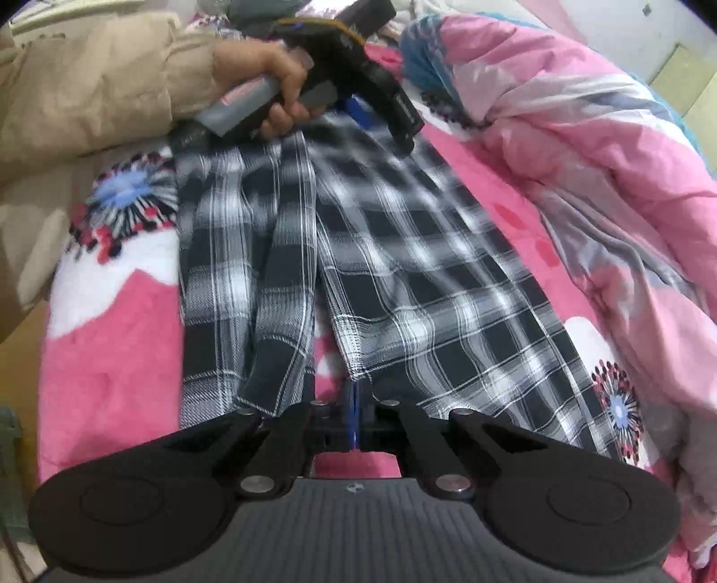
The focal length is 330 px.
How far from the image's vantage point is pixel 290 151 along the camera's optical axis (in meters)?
0.249

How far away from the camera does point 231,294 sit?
0.533 ft

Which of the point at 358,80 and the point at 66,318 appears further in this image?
the point at 358,80

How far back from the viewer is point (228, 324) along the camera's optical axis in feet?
0.503

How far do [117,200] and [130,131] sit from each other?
65 mm

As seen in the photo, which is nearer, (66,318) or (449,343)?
(66,318)

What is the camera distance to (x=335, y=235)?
21.5cm

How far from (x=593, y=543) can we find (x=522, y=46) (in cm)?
56.7

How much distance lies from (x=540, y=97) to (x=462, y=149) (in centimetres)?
15.7

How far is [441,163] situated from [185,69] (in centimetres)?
29.5

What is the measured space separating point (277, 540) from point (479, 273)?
28.3 centimetres

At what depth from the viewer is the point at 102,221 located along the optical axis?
175 mm

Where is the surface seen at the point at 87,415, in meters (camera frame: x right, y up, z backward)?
(-0.132, -0.053, -0.120)

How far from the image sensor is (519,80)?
1.184 ft

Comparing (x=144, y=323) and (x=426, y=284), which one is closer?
(x=144, y=323)

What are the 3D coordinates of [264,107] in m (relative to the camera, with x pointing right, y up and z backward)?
(-0.071, 0.156, -0.222)

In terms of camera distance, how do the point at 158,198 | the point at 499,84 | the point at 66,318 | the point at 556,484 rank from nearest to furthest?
1. the point at 556,484
2. the point at 66,318
3. the point at 158,198
4. the point at 499,84

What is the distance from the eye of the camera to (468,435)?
0.076 metres

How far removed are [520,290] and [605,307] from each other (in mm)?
183

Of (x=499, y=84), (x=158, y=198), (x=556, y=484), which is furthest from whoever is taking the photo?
(x=499, y=84)

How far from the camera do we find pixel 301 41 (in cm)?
20.4

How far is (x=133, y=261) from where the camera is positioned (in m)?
0.169

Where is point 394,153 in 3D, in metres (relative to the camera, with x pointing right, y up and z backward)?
(0.044, 0.173, -0.348)
